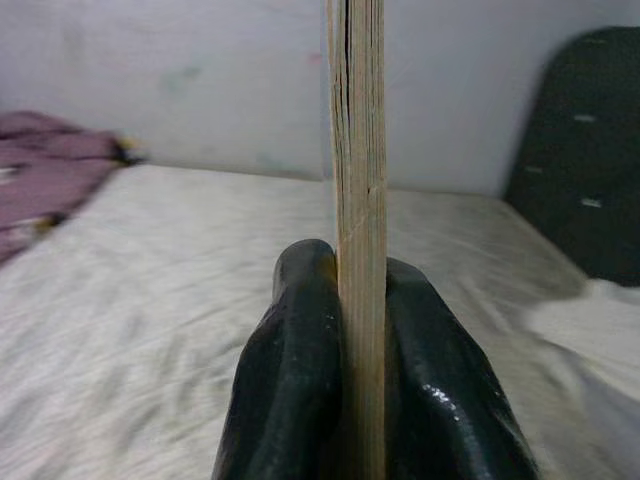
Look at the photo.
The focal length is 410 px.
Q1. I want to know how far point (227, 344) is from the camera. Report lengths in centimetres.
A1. Approx. 68.7 centimetres.

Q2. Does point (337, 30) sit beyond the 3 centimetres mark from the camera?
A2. Yes.

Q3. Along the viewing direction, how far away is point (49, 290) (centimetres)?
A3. Approx. 76.7 centimetres.

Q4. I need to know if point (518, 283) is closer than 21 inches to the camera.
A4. No.

